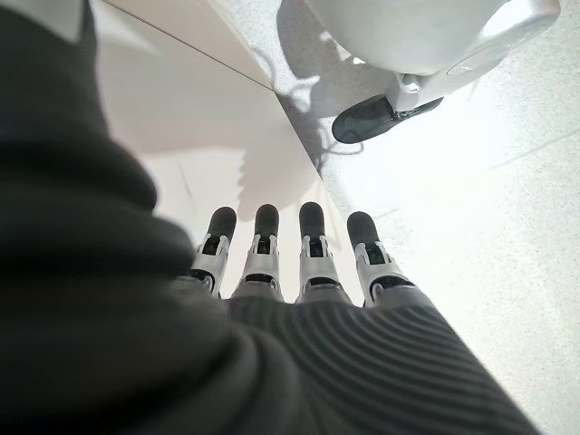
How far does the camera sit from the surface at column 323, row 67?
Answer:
0.493 m
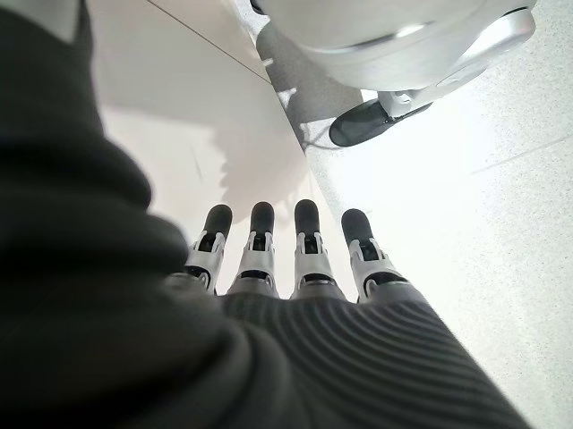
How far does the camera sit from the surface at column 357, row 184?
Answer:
0.533 m
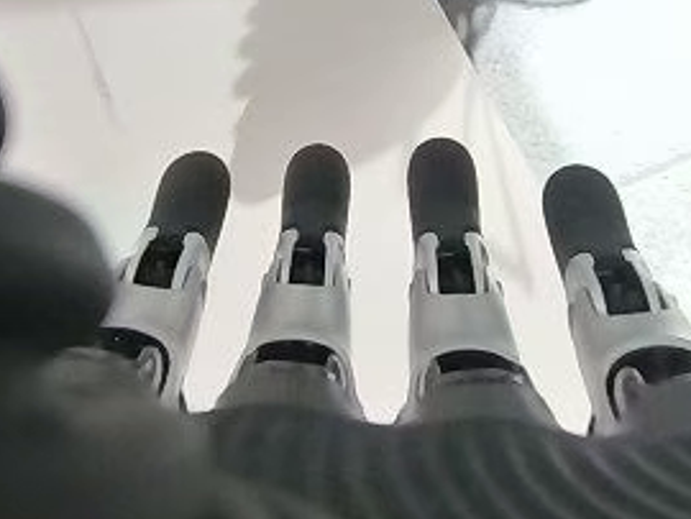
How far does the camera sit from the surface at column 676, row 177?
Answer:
0.516 m
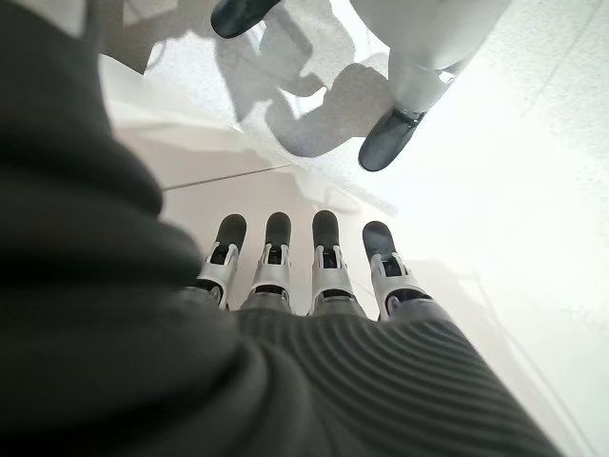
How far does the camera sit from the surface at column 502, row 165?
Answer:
0.488 m
